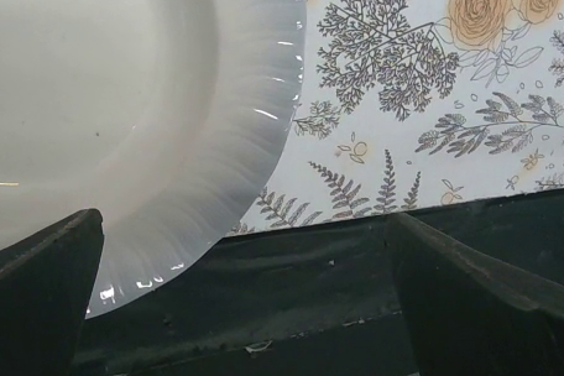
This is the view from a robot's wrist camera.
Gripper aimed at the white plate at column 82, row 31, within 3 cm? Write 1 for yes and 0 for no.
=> 0
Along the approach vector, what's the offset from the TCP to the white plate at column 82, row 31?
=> 5.5 cm
